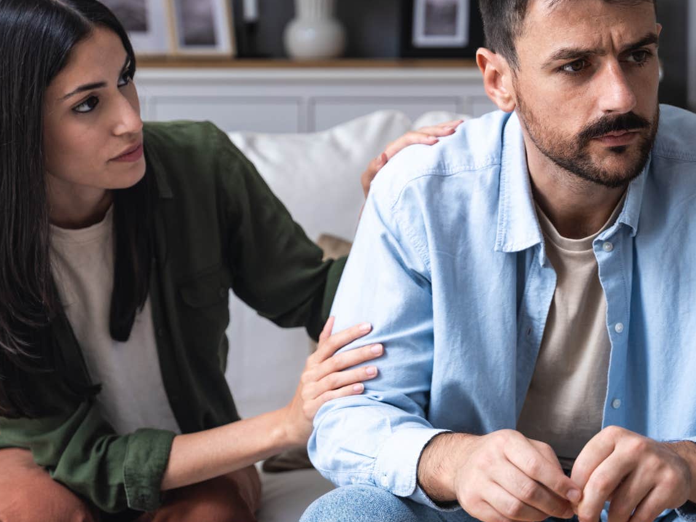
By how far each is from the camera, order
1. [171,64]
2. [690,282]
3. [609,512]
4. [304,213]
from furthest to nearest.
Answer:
[171,64]
[304,213]
[690,282]
[609,512]

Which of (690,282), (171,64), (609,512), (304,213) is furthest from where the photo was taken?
(171,64)

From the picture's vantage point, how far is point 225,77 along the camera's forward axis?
381cm

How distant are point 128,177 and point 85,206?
0.49ft

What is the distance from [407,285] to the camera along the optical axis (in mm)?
1334

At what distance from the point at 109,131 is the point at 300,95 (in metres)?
2.45

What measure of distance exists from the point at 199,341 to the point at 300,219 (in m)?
0.49

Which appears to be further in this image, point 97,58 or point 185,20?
point 185,20

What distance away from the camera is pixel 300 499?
1.66m

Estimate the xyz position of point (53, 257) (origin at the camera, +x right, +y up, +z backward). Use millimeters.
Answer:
(-381, 5, -1545)

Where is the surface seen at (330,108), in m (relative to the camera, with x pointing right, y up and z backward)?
(-0.06, 0.50, -3.86)

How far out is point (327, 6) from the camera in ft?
13.2

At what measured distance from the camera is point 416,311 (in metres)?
1.34

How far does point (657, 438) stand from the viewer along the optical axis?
53.2 inches

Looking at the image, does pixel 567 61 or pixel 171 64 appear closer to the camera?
pixel 567 61

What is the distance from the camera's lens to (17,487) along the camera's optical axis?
148 centimetres

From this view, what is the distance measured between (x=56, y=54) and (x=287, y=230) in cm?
40

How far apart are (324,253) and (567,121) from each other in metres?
0.59

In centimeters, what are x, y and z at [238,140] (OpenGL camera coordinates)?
(-20, 22, -219)

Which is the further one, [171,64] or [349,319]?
[171,64]

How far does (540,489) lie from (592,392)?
1.09 feet

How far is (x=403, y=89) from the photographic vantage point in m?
3.84

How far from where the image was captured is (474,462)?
1098 millimetres
